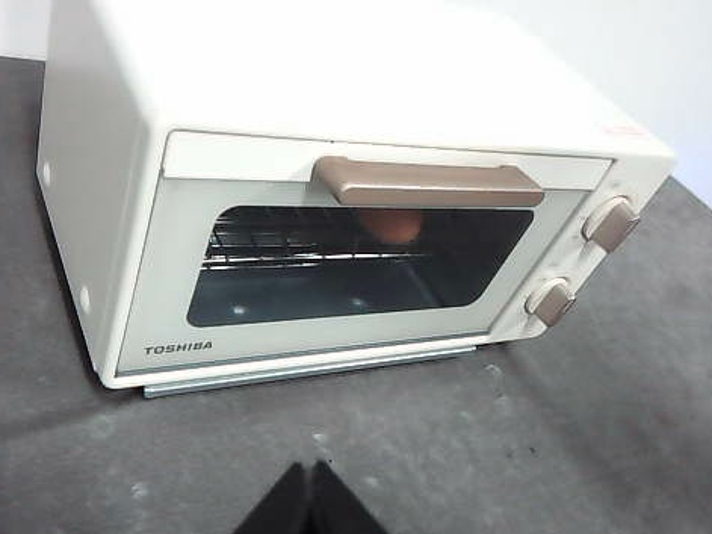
gripper has to go right for the oven located at x=271, y=74?
=> no
Approach-axis distance from fingertips to the oven located at x=271, y=74, please. [centimeters] Just the number.
=> 25.5
